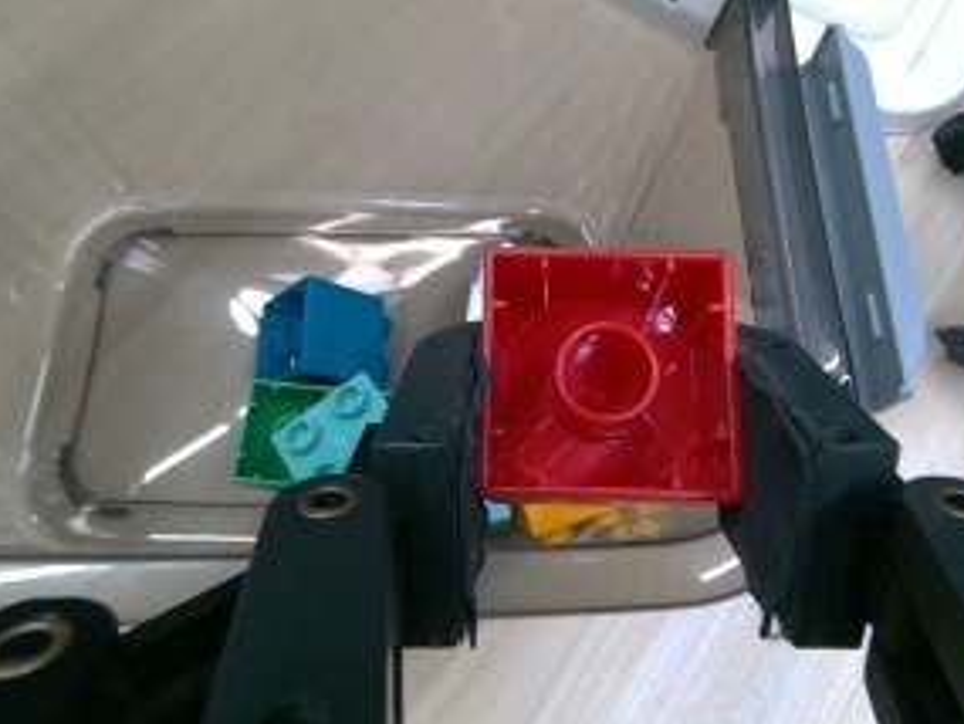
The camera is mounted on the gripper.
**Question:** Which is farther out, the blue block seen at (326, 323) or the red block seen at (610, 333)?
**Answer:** The blue block

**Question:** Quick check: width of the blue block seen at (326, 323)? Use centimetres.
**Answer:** 4.1 centimetres

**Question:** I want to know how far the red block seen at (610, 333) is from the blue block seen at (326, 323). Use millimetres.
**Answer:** 153 millimetres

